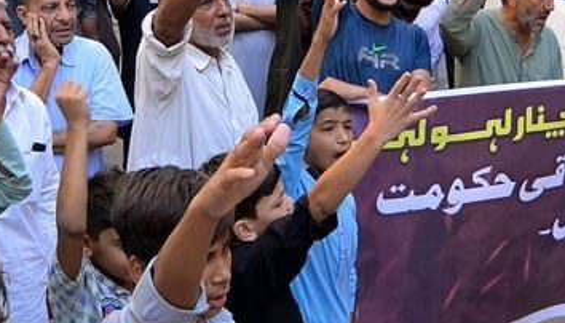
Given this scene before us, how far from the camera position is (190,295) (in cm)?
171

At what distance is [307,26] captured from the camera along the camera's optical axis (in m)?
4.37

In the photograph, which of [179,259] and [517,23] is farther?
[517,23]

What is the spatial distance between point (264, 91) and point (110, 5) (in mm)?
921

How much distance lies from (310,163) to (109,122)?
847 mm

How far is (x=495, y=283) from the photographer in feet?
12.2

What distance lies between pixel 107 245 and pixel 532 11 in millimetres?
2339

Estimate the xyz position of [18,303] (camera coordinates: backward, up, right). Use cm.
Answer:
(-269, -39, -73)

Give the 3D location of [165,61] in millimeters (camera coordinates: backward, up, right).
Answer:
(-3273, 332, -390)

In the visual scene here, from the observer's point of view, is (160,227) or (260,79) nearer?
(160,227)

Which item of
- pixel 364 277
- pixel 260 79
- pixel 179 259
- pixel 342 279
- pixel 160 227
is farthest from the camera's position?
pixel 260 79

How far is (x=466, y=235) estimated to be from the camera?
3.62 m

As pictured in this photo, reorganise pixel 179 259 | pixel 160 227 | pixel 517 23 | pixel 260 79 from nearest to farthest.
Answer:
1. pixel 179 259
2. pixel 160 227
3. pixel 517 23
4. pixel 260 79

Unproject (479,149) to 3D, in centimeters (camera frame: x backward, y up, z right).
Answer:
(-362, 4, 71)

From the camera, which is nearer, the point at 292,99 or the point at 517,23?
the point at 292,99

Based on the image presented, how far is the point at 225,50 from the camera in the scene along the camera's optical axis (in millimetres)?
3747

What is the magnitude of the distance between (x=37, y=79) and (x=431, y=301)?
5.21 feet

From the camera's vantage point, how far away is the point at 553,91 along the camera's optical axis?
3.73 meters

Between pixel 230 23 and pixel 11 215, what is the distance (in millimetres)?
1182

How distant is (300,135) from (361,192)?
60 cm

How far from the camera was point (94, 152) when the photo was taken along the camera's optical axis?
3.68m

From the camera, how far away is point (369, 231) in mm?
3436

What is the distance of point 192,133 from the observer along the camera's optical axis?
344 centimetres
